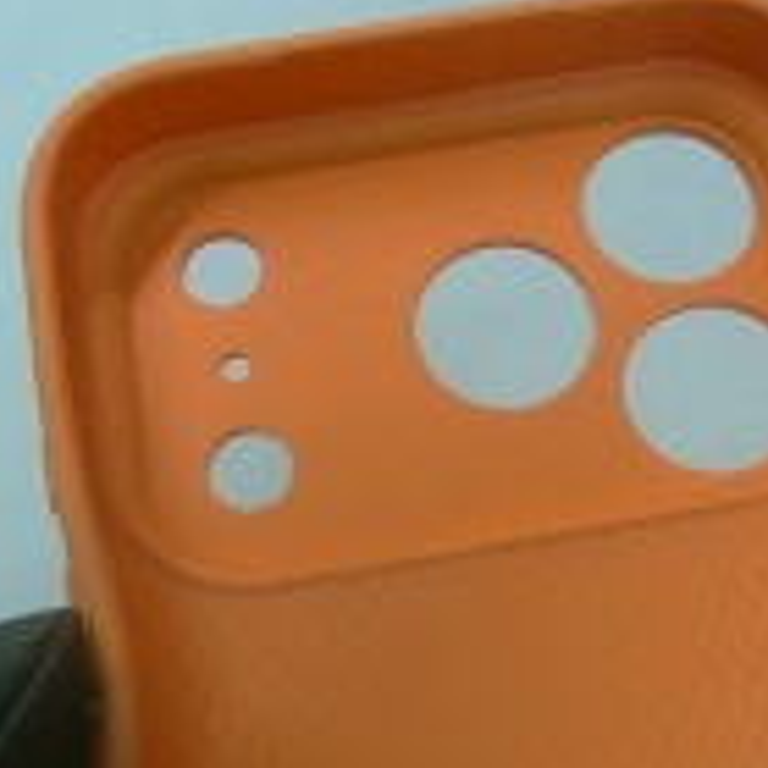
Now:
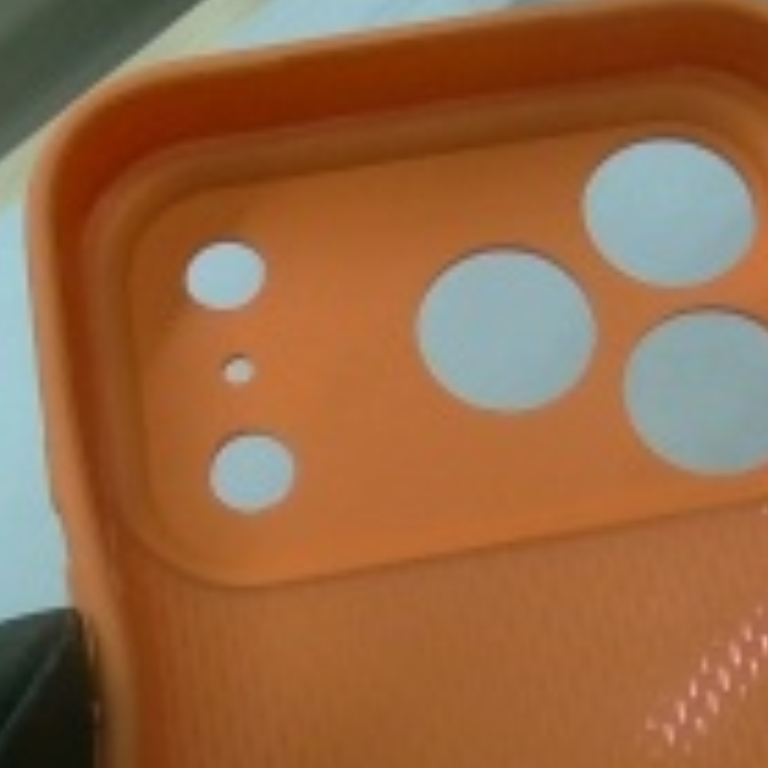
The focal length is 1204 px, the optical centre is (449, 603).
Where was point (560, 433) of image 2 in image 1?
moved
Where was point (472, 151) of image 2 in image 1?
moved
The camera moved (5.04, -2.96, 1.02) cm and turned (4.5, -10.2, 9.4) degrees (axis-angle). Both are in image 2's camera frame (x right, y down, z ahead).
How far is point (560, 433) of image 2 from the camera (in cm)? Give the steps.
Match in image 1: it moved, so can't triangulate
Depth ≈ 10.2 cm
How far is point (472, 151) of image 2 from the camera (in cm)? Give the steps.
Match in image 1: it moved, so can't triangulate
Depth ≈ 10.7 cm
